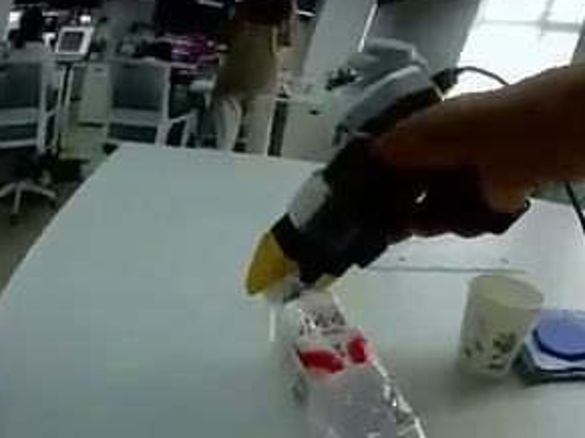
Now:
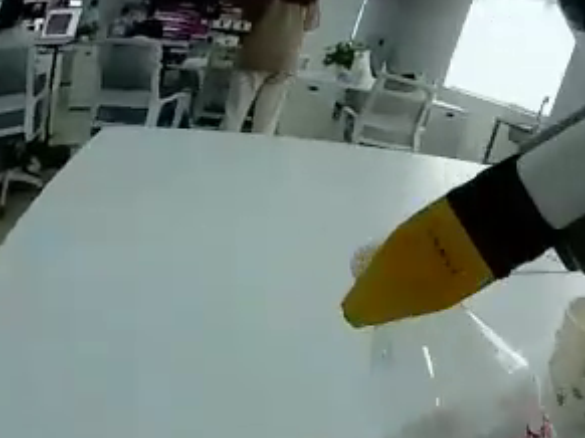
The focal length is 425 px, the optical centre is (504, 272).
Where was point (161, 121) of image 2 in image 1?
[169, 141]
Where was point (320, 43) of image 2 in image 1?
[322, 68]
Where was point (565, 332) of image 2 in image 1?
[469, 299]
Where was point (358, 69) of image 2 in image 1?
hidden
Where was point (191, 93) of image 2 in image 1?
[198, 115]
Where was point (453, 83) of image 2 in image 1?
hidden
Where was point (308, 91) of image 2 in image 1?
[309, 115]
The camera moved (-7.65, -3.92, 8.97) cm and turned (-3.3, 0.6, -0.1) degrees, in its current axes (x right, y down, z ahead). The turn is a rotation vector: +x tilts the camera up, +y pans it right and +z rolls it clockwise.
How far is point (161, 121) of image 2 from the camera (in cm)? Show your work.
In image 1: (169, 141)
Lens distortion: too large to triangulate
Depth ≈ 164.2 cm
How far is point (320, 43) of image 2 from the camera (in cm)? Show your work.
In image 1: (322, 68)
Lens distortion: too large to triangulate
Depth ≈ 476.6 cm
